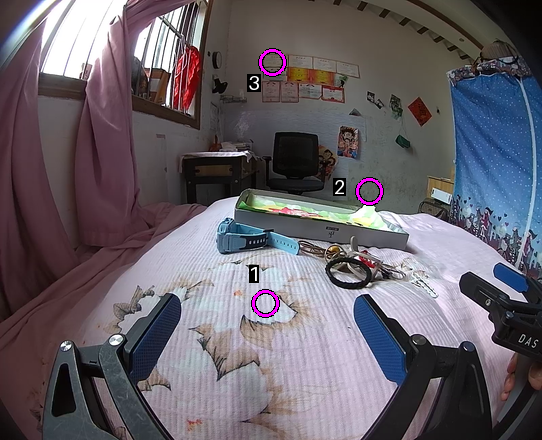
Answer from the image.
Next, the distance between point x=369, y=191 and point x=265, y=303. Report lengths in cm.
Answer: About 250 centimetres
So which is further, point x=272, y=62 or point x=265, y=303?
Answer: Point x=272, y=62
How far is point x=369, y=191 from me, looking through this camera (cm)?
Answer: About 227 centimetres
